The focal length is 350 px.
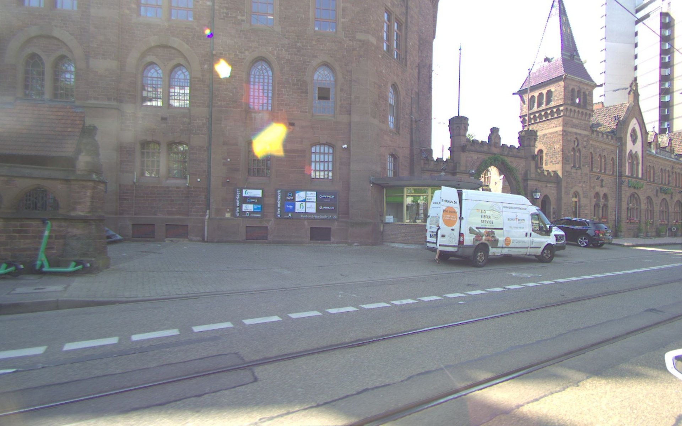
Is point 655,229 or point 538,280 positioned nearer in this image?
point 538,280

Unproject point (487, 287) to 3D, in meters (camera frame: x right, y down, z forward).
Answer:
(3.25, 1.56, 7.87)

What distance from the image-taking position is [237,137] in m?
16.3

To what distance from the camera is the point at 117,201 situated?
1582 cm

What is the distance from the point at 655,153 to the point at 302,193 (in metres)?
39.2

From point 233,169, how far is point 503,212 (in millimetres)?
11655

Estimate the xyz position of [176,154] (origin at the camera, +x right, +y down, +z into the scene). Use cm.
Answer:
(-823, -290, 1723)

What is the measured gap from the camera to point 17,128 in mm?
14746

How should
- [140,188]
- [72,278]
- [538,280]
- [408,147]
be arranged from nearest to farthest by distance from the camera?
[72,278]
[538,280]
[140,188]
[408,147]

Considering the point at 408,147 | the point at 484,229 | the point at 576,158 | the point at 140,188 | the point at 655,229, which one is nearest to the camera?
the point at 484,229

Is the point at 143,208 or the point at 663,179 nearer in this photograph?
the point at 143,208

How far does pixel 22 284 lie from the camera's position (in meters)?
6.64

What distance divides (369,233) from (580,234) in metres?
13.9

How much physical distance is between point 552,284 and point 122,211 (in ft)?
55.4

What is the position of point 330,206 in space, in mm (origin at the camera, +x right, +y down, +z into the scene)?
(-631, -443, 16786)

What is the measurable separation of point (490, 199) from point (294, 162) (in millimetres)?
8829

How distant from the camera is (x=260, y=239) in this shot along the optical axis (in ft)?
53.9

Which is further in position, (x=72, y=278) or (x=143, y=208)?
(x=143, y=208)

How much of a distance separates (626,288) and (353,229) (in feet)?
34.4

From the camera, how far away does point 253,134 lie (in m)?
16.3

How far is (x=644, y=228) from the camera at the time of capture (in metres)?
33.4

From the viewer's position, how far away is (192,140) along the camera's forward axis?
16.2m

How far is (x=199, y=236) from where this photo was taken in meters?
16.3
